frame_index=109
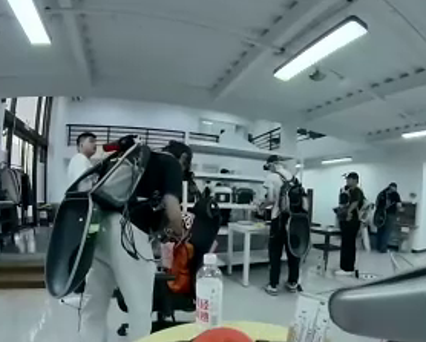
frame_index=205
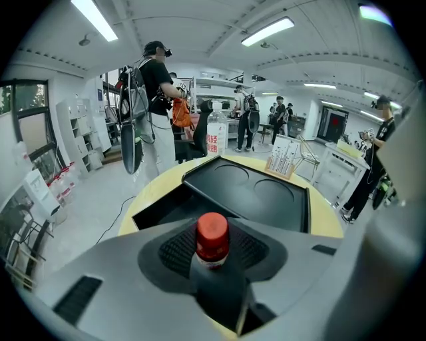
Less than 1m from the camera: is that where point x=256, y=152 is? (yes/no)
no
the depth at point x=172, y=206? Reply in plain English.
Roughly 0.21m from the viewpoint.
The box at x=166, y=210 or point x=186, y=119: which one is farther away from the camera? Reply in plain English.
Point x=186, y=119.
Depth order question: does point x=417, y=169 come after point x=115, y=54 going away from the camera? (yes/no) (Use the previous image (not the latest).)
yes
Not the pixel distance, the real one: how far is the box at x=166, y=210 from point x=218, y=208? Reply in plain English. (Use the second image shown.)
It's about 0.12m.
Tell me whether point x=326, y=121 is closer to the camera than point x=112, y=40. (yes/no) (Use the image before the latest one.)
no
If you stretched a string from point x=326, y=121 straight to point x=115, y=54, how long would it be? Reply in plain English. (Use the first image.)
4.13m
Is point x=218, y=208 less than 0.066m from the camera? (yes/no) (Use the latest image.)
no
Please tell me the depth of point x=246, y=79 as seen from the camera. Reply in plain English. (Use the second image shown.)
The depth is 2.92m.
